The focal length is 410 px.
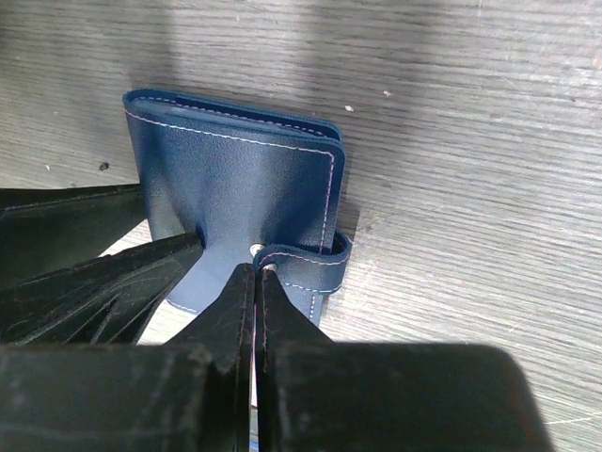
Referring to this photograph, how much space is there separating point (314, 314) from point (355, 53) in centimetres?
9.7

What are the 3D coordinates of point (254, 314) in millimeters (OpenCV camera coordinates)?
(-12, 22, 99)

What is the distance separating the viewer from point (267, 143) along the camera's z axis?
0.12m

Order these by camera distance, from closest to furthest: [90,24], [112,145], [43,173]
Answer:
[90,24], [112,145], [43,173]

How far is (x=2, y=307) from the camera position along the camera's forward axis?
0.10 m

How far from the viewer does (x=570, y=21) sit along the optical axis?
0.315ft

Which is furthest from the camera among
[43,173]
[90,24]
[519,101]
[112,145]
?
[43,173]

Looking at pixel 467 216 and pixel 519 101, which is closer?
pixel 519 101

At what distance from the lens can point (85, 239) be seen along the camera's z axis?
151 millimetres

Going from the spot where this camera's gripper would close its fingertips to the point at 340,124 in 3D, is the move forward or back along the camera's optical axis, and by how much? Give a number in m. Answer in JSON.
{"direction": "back", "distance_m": 0.021}

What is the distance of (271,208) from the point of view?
0.453ft

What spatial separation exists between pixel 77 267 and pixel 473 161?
0.12m

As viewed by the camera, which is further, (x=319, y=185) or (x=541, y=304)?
(x=541, y=304)

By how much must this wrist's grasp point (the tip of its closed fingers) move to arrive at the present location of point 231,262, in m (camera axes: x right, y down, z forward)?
(-0.012, -0.003, 0.015)

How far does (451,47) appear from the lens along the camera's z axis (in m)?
0.11

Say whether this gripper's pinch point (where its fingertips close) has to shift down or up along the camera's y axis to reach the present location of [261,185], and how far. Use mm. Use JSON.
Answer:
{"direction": "up", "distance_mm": 31}

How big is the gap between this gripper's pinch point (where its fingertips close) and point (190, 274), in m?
0.04

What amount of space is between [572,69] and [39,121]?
0.624 ft

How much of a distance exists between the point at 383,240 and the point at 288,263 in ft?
0.12

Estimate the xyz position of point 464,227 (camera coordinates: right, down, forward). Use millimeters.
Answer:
(53, 0, 138)

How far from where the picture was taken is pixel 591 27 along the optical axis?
9.6cm

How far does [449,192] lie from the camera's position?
132 mm

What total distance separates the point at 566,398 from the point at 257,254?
0.465ft

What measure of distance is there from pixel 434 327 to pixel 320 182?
88mm

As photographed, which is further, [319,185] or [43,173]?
[43,173]

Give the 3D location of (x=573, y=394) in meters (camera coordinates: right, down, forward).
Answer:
(0.110, 0.068, 0.173)

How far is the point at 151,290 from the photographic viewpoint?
0.479ft
